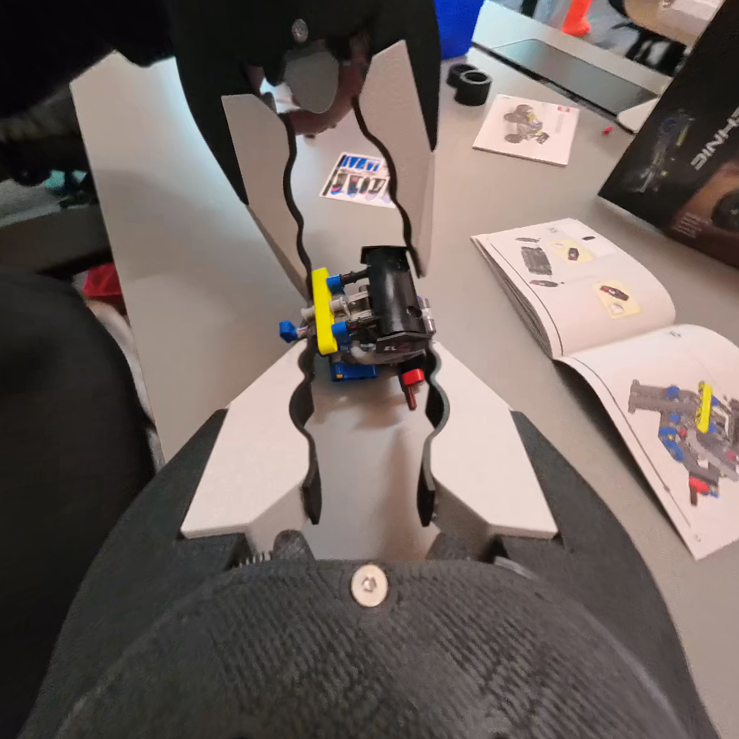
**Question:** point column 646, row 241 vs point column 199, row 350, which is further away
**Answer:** Point column 646, row 241.

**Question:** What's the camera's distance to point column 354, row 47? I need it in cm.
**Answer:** 13.1 cm.

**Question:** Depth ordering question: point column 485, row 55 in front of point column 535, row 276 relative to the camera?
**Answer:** Nope.

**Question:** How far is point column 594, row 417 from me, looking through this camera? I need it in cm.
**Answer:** 20.3 cm.

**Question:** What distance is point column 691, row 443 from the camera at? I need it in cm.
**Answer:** 18.5 cm.

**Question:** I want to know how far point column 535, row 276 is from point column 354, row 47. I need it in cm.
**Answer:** 19.1 cm.

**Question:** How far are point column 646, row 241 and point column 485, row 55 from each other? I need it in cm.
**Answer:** 43.7 cm.

